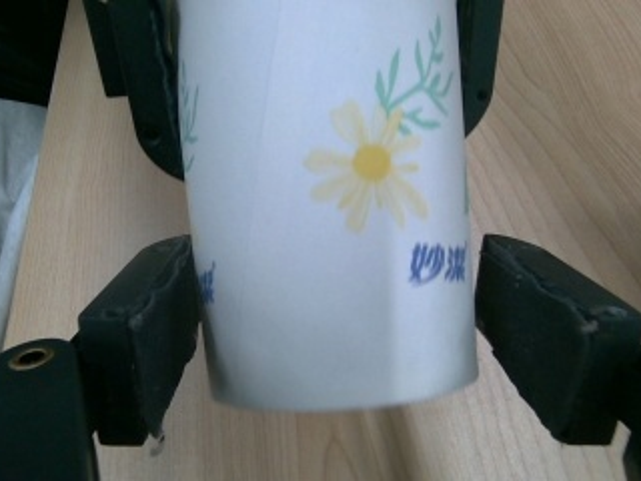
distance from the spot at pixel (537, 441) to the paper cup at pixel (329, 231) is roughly 128 mm
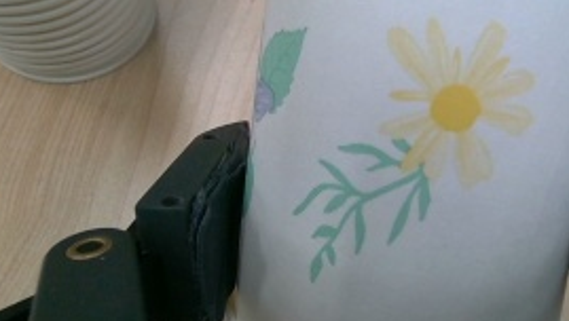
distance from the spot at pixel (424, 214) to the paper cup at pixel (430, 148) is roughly 9 mm
